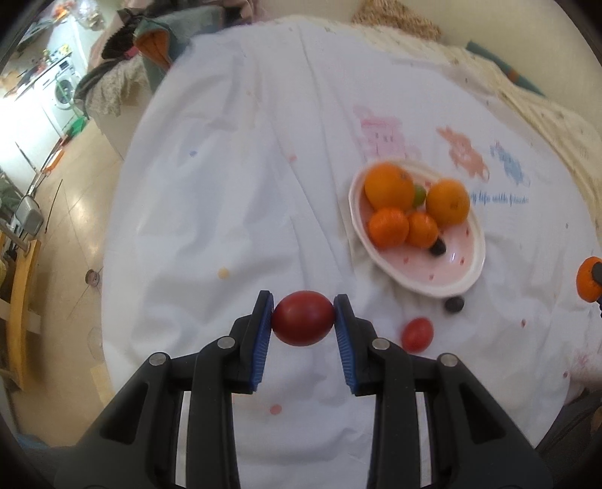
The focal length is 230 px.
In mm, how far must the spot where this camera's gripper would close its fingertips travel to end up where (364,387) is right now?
73

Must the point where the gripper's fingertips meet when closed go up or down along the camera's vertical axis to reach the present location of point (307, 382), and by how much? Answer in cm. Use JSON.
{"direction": "down", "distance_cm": 8.1}

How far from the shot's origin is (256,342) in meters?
0.078

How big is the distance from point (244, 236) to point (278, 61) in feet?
1.392

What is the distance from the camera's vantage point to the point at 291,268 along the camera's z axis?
21.0 centimetres

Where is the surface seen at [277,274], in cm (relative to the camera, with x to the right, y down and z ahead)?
(-2.2, 2.9, 20.5)

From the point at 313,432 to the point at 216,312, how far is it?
0.133 meters

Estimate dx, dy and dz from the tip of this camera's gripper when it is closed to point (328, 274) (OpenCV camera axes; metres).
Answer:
(0.025, -0.004, 0.084)

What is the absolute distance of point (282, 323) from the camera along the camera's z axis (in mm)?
101

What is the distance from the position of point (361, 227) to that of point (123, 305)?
0.261 m

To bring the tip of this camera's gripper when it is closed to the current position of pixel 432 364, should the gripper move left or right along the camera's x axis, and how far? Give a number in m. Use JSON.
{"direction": "right", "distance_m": 0.048}

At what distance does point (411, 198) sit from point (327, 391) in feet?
0.709

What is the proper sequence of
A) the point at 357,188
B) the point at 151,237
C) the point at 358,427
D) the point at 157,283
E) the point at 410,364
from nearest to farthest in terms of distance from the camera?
the point at 410,364 → the point at 358,427 → the point at 157,283 → the point at 151,237 → the point at 357,188

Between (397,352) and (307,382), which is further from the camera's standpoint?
(307,382)

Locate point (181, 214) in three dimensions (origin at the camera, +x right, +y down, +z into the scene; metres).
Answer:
(-0.125, -0.028, 0.217)

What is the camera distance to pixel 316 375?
0.170m

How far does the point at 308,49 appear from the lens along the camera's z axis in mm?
429

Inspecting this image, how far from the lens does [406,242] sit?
0.821 ft

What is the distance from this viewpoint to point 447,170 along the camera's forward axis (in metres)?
0.309

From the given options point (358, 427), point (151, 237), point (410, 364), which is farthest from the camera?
point (151, 237)

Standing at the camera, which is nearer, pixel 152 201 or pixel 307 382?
pixel 307 382

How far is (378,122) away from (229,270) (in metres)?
0.339

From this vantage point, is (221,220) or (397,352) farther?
(221,220)

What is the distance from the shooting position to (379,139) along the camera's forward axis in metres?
0.329

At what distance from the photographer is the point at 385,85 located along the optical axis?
16.23 inches

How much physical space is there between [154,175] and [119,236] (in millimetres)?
88

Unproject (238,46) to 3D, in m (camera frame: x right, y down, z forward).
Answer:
(-0.145, -0.442, 0.372)
